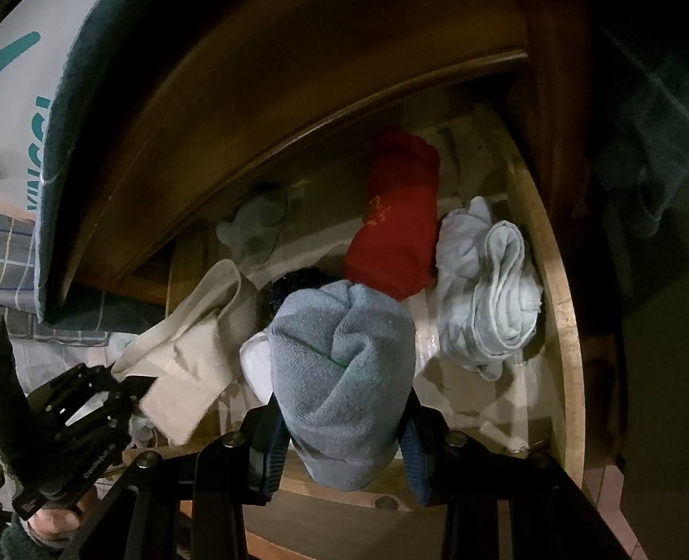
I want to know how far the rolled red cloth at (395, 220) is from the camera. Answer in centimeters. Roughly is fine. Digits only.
18
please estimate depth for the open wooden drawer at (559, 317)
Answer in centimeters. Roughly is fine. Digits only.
11
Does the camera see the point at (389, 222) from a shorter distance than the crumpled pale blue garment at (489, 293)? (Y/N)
N
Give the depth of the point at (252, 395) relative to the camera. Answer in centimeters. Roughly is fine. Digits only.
26
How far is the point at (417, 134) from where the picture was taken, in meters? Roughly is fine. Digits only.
0.25
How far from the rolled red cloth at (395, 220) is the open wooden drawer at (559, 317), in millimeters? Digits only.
110
